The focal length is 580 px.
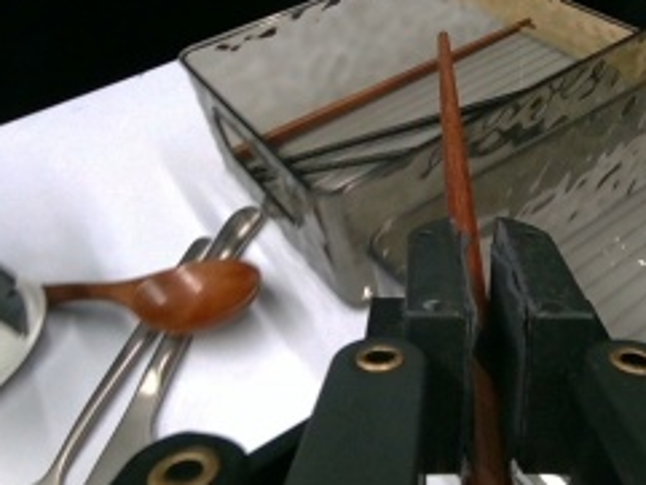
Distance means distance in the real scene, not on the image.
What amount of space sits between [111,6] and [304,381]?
1.477 feet

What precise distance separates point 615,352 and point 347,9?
326mm

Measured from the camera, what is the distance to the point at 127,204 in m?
0.364

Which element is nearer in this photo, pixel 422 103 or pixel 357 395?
pixel 357 395

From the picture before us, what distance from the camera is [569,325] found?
6.9 cm

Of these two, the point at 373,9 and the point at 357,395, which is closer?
the point at 357,395

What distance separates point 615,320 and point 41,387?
25.7cm

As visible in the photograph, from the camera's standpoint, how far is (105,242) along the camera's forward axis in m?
0.345

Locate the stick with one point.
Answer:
(457, 156)

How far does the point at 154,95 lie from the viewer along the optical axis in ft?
1.459

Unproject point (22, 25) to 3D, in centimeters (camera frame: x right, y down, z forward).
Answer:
(-25.0, -18.5, 52.9)

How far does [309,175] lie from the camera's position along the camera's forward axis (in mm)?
347

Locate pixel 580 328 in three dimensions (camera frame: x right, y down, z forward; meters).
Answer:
(0.032, 0.011, 0.069)

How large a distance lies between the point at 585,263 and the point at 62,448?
0.789ft

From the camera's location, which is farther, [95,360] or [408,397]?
[95,360]

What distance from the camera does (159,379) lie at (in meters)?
0.268

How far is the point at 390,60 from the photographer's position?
1.278 feet

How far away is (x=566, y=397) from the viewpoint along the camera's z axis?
71 mm
